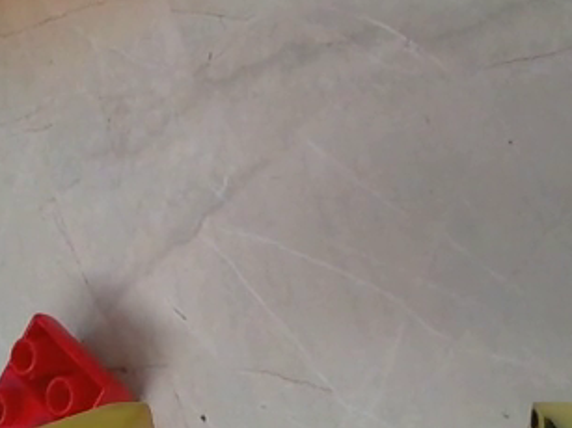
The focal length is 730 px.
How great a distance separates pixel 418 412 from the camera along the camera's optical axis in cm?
16.1

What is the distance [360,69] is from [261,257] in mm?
53

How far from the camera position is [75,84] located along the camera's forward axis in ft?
0.748

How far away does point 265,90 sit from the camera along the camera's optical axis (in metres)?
0.192

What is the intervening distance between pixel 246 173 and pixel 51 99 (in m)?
0.079

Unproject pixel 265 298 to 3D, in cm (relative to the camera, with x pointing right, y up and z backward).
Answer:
(-0.5, -2.1, -18.4)

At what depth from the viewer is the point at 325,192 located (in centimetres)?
18.0

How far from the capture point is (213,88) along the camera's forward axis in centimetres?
20.1

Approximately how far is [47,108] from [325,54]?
0.097 m

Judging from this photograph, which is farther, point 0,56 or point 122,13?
point 0,56

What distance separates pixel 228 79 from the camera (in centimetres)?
19.9

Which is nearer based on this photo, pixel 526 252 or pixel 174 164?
pixel 526 252

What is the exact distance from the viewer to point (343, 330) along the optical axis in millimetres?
173

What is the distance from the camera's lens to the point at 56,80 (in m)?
0.232

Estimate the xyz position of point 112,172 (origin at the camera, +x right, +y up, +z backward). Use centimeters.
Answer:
(-5.0, 1.2, -21.5)

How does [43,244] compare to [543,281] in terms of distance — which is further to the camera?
[43,244]

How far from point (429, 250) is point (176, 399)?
7.8 cm

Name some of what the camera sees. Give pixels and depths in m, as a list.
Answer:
- red brick (40, 387): 0.191 m
